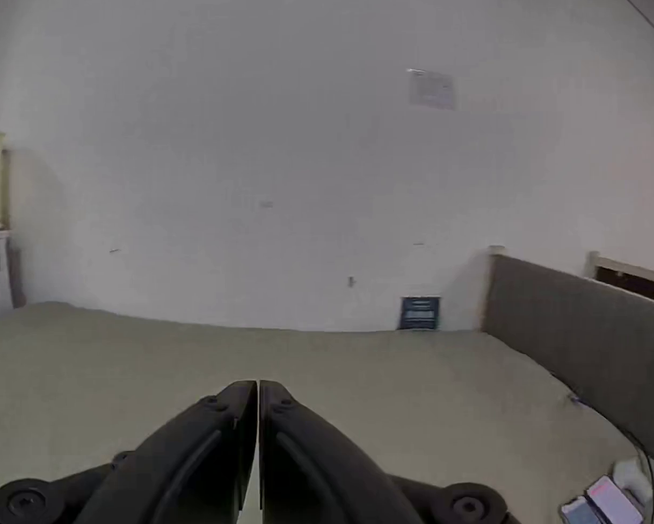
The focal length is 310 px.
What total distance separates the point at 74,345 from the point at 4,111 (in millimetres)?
1392

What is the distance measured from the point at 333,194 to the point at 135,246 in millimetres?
808

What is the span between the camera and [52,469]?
28.3 centimetres

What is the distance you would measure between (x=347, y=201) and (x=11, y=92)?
5.976 ft

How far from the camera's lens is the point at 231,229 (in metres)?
1.088

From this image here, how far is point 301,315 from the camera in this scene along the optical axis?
117.3 cm

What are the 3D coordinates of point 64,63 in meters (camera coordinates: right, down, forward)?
(-1.167, -0.952, 0.839)

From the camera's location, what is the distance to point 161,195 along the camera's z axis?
1030 mm

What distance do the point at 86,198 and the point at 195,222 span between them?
0.524 metres

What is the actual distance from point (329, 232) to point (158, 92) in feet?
2.901

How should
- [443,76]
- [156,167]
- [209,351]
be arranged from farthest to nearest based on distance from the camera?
[443,76], [156,167], [209,351]

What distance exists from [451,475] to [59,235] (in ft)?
5.239

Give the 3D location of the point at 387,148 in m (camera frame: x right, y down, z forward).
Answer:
(0.247, -0.428, 1.120)

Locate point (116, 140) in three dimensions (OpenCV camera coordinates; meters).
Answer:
(-0.829, -0.500, 0.963)

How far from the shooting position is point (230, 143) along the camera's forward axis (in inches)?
40.82

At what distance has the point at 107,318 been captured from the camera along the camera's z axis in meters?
0.967

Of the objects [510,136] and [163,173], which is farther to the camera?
[510,136]

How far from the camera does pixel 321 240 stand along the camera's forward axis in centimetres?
114.0

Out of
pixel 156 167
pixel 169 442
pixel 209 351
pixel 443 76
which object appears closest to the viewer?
pixel 169 442

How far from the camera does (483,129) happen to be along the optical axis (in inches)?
45.63

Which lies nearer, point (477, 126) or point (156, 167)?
point (156, 167)

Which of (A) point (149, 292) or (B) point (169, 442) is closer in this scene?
(B) point (169, 442)

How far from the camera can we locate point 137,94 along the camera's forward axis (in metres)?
0.942
